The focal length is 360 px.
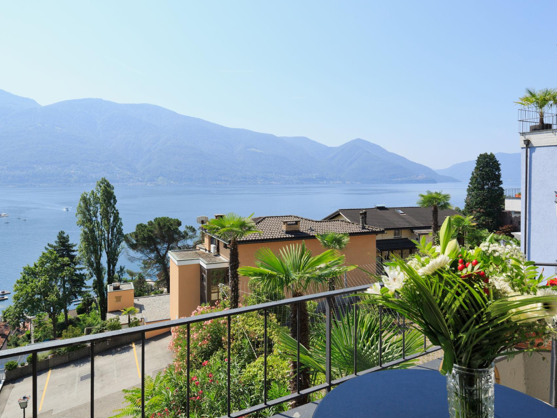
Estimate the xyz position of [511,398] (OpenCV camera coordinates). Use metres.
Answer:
(0.73, 0.59, 1.16)

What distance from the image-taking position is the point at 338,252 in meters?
14.6

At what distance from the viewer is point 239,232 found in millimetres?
11005

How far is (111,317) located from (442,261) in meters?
24.8

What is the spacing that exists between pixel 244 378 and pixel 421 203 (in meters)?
17.8

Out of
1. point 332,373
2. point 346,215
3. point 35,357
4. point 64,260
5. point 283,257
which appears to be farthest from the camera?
point 64,260

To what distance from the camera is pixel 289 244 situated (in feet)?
53.8

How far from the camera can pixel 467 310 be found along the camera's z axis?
2.72 feet

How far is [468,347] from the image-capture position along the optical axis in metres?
0.83

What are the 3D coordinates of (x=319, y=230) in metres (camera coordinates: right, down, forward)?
(2.00, 1.02, 17.77)

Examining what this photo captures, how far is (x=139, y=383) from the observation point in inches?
428

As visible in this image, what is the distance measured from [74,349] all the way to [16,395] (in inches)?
121

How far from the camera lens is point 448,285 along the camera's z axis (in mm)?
850

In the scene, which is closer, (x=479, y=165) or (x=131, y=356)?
(x=131, y=356)

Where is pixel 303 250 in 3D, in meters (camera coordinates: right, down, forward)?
(0.31, 0.52, 4.58)

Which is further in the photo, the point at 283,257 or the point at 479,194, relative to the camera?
the point at 479,194

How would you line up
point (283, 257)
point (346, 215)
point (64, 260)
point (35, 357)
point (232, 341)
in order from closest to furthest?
point (35, 357) → point (283, 257) → point (232, 341) → point (346, 215) → point (64, 260)

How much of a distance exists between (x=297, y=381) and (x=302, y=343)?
3.01m

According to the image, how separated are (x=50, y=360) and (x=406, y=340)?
2238cm

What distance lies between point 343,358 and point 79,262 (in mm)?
33638

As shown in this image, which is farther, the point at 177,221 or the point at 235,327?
the point at 177,221

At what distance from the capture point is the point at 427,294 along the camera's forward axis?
0.83 meters

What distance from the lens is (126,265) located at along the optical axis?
5750 centimetres
